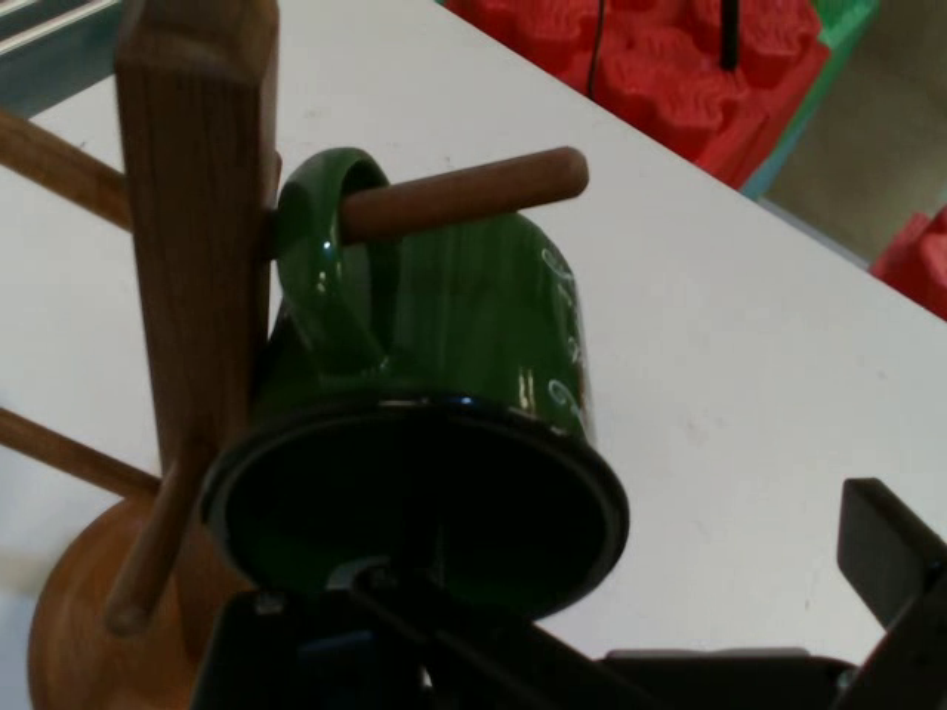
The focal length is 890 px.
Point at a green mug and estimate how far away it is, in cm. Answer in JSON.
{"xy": [462, 370], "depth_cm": 17.1}
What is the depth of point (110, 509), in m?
0.398
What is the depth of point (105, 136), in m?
0.552
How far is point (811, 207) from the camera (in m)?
1.522
